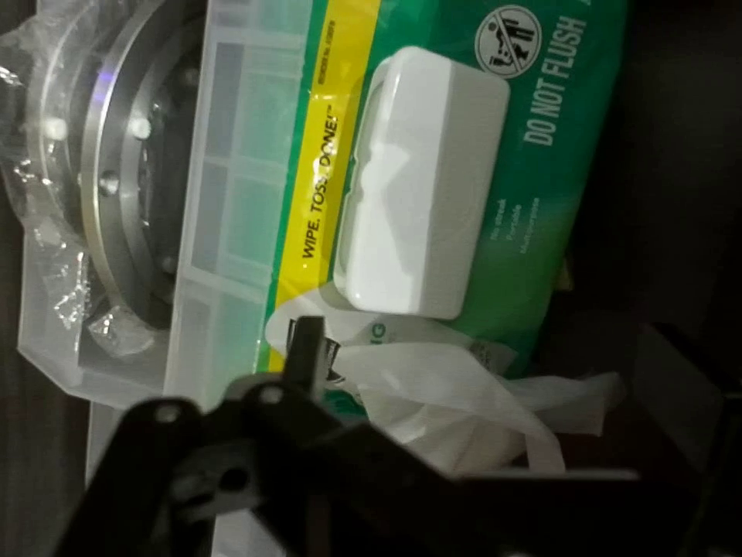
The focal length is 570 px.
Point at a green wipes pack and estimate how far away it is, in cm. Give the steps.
Position in the image: (540, 45)
Edge pixels: (290, 161), (577, 205)
Size in pixels = √((577 − 290)² + (205 − 161)²) = 290 px
Physical size ≈ 13.2 cm
Distance from the camera = focal length × physical size / size in pixels = 570 × 13.2 / 290 = 25.9 cm
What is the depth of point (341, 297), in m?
0.246
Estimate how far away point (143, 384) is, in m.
0.296
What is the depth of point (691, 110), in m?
0.377
